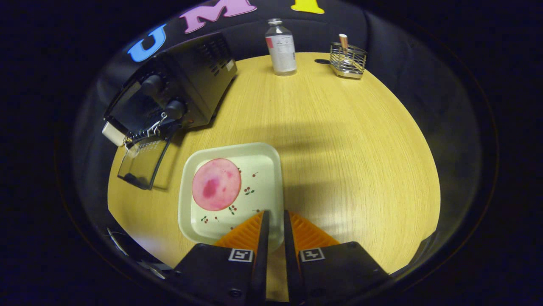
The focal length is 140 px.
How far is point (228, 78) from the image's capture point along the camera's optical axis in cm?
26.6

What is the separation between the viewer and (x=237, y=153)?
19.6cm

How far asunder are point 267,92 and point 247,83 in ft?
0.276

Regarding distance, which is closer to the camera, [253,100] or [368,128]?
[368,128]

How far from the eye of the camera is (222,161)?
198mm

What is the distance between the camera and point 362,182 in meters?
0.150

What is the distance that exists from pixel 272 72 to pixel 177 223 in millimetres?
445

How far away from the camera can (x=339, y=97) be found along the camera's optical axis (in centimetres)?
22.2

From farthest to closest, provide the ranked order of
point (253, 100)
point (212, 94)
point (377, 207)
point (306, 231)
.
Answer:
point (253, 100), point (212, 94), point (377, 207), point (306, 231)

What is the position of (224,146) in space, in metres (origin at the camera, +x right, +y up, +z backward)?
(-0.075, 0.021, -0.196)

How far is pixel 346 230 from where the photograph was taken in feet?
0.420

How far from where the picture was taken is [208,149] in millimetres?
199

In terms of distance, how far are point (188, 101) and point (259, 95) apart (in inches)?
5.71

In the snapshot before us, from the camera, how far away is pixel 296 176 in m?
0.171

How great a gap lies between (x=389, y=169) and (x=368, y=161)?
0.039m

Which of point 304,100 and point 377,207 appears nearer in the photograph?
point 377,207

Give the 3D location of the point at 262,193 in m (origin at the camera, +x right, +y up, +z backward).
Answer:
(-0.016, -0.049, -0.167)

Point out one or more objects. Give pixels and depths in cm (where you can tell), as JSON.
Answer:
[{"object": "wire holder", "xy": [348, 59]}, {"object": "round wooden table", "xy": [339, 148], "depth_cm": 17.8}, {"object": "clear bottle", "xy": [282, 46]}, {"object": "pale square plate", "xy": [258, 170], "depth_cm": 18.2}, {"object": "black toaster oven", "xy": [187, 89], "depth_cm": 14.8}]
